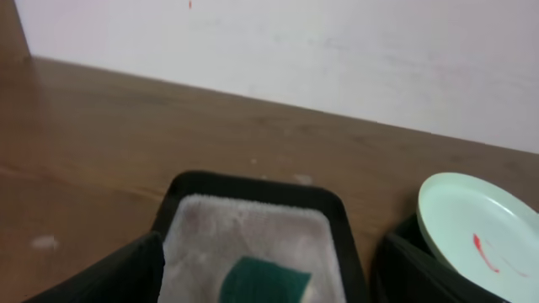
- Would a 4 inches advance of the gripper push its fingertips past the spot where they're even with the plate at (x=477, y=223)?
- No.
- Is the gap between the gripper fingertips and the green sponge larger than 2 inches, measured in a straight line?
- Yes.
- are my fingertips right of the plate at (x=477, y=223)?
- No.
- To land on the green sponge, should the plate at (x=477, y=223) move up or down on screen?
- Down.
